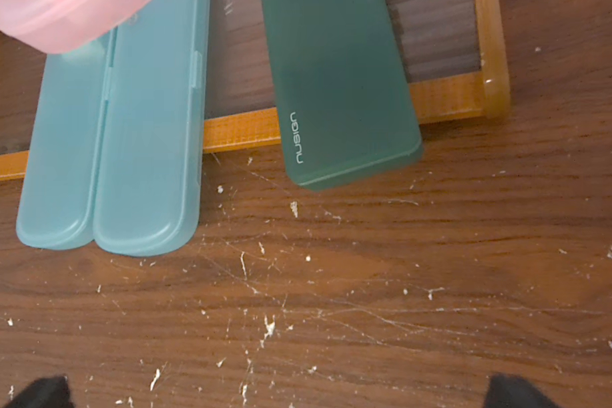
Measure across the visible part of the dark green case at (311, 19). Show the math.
Real size ~ 6.9 cm
Endpoints: (266, 31), (386, 2)
Size in the image = sqrt((386 - 266)**2 + (31 - 2)**2) = 123 px
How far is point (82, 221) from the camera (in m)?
0.306
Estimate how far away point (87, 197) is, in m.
0.310
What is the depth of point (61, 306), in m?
0.351
